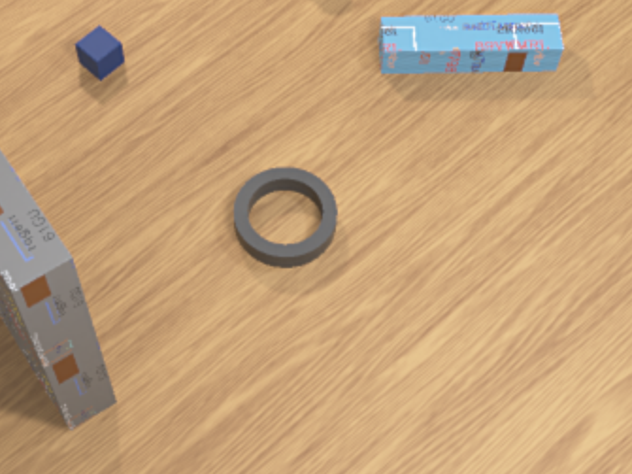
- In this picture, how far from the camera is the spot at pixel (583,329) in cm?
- roughly 117.3 cm
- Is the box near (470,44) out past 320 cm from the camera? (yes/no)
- no
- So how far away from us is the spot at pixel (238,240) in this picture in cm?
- roughly 120.3 cm
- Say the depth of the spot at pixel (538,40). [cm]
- roughly 128.7 cm
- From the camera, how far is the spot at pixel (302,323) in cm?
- roughly 116.4 cm
